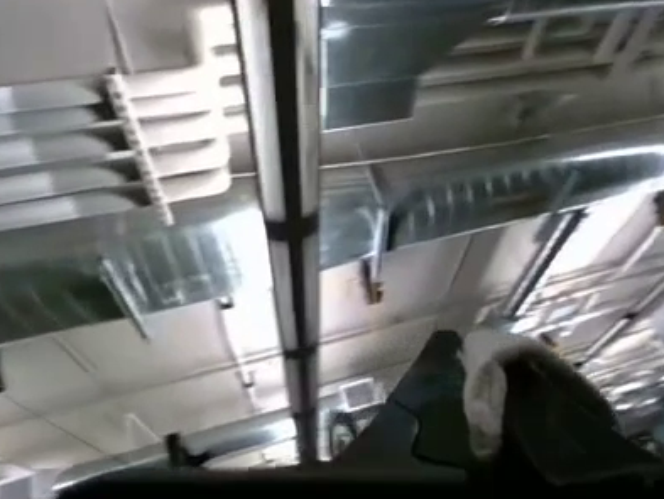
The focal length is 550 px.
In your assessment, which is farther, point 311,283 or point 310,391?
point 310,391

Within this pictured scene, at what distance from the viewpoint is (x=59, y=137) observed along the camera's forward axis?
6.765 feet

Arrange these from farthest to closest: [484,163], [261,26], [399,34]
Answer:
[484,163], [399,34], [261,26]

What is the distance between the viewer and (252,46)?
1.504 metres

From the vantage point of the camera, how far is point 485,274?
4.918 meters

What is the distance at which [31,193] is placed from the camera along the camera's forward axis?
2.212 m

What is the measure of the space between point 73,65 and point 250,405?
4.307m

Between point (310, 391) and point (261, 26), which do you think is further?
point (310, 391)

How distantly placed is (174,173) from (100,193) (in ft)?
0.957

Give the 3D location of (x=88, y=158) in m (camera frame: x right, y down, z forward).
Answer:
(-0.878, -0.331, 2.157)

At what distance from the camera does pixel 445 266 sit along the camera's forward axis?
4.613 meters

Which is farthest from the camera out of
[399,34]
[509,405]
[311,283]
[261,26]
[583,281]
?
[583,281]

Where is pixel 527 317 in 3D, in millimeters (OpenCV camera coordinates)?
(2135, 735, 5734)

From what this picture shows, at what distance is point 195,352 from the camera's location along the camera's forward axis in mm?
4598

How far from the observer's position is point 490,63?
286.4cm

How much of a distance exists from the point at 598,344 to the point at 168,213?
5690 millimetres

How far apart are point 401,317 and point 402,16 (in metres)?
3.583

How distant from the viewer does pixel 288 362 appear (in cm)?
350.8

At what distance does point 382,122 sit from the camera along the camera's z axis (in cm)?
227.9

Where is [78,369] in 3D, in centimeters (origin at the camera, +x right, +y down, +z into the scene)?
(-184.9, 89.3, 430.3)

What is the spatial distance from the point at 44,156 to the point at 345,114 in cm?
108.3

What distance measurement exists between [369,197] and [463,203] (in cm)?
63.5

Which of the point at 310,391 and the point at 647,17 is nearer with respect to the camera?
the point at 647,17
